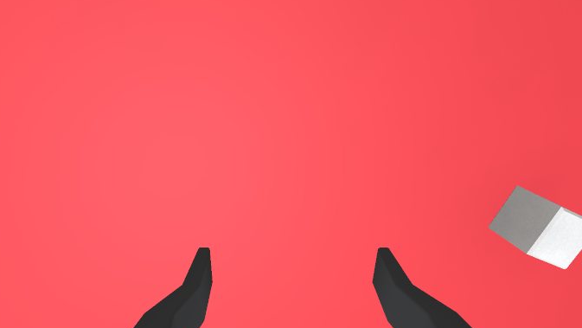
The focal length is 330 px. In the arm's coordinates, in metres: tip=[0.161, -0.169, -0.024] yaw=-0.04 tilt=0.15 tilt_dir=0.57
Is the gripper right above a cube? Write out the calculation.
Cube: pixel (540, 228)
Spot straight below the gripper: (272, 200)
Offset right in the picture: about 0.144 m
Offset up in the picture: about -0.011 m
Picture right, in the arm's axes = (cos(yaw), sin(yaw)) = (cos(-0.04), sin(-0.04)) = (0.999, -0.040)
Picture up, in the arm's axes = (-sin(yaw), cos(yaw)) = (0.040, 0.999)
Move = offset right * picture right + offset up * picture up = 0.144 * (0.999, -0.040) + (-0.011) * (0.040, 0.999) = (0.143, -0.017) m
New position = tip + move = (0.161, -0.169) + (0.143, -0.017) = (0.304, -0.186) m
Length of the move = sqrt(0.143^2 + (-0.017)^2) = 0.144 m
Lined up (within 0.02 m)? 0.144 >= 0.02, so no
